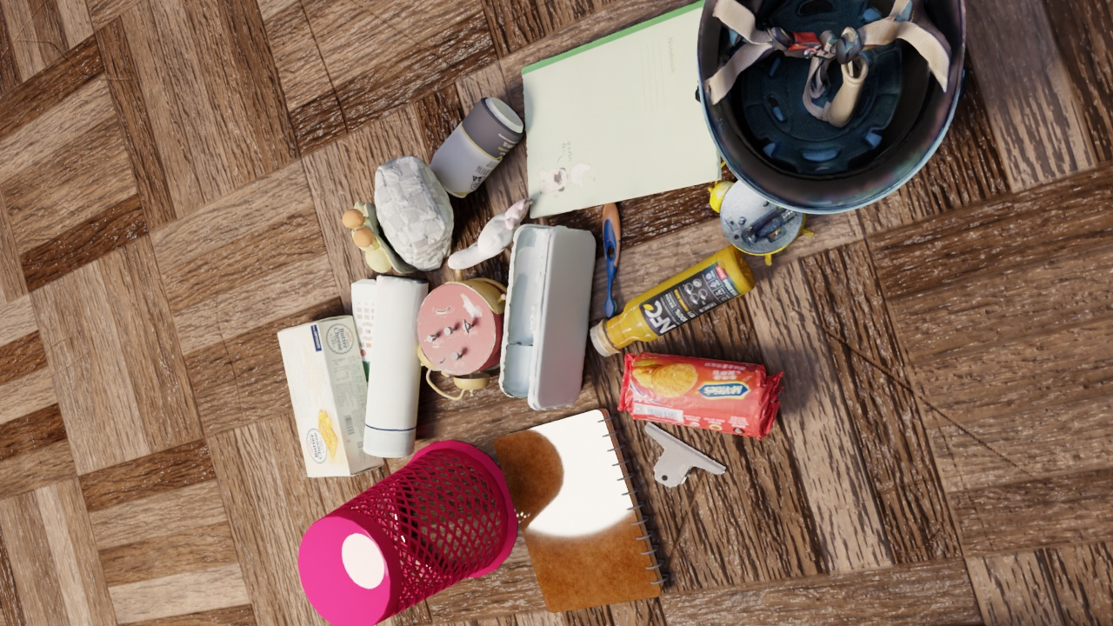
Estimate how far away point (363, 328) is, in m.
1.053
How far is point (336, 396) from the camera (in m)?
1.046
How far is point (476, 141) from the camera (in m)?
0.920
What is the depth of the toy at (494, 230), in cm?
94.6
